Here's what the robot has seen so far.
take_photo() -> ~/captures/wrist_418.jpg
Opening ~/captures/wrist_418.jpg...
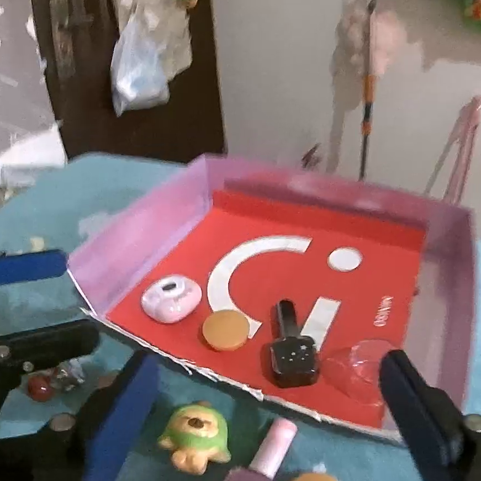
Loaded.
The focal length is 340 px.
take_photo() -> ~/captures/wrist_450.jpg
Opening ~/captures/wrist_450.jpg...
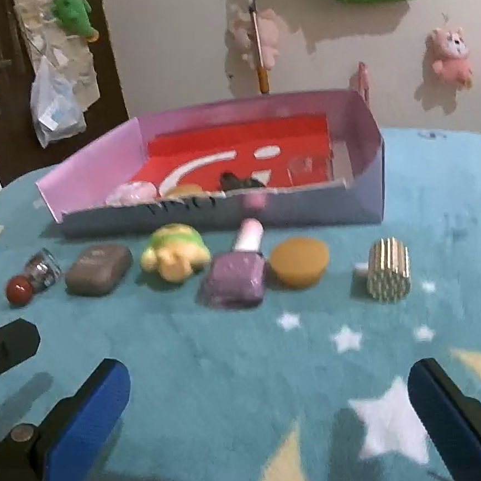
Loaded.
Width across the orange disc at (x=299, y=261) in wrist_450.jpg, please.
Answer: 3.7 centimetres
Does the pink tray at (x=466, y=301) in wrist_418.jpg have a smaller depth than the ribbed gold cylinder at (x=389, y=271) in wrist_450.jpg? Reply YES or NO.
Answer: NO
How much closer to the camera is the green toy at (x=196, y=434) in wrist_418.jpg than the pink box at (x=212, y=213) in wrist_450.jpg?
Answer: 7.3 centimetres
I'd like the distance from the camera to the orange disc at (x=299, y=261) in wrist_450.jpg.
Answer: 20.7 centimetres
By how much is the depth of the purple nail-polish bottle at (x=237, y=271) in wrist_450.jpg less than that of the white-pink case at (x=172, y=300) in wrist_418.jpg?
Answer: 7.4 centimetres
